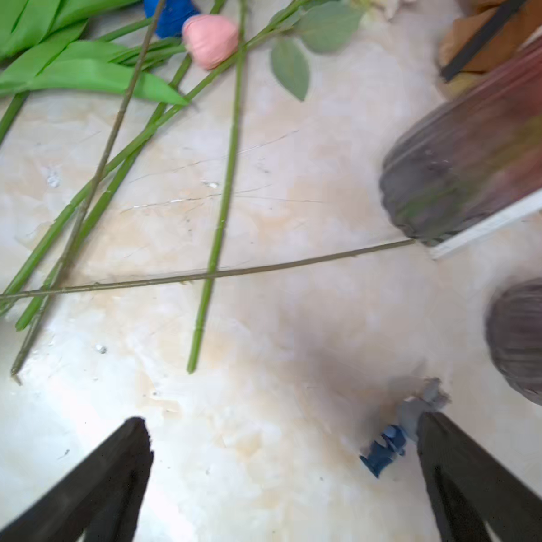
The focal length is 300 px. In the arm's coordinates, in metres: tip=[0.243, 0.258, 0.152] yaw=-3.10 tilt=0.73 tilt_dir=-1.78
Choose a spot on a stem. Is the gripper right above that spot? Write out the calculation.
Stem: pixel (241, 49)
Where the gripper would land: (243, 384)
Offset right in the image ≈ -0.013 m
Offset up in the image ≈ 0.264 m
Image right, in the arm's axes = (cos(yaw), sin(yaw)) = (cos(-3.10), sin(-3.10)) = (-0.999, -0.042)
Image up, in the arm's axes = (-sin(yaw), cos(yaw)) = (0.042, -0.999)
Move = offset right × image right + offset up × image up = -0.013 × (-0.999, -0.042) + 0.264 × (0.042, -0.999) = (0.024, -0.263) m
New position = tip + move = (0.243, 0.258) + (0.024, -0.263) = (0.267, -0.005) m
Length of the move = √(0.024² + (-0.263)²) = 0.264 m
Lined up (within 0.02 m)? 0.264 ≥ 0.02, so no
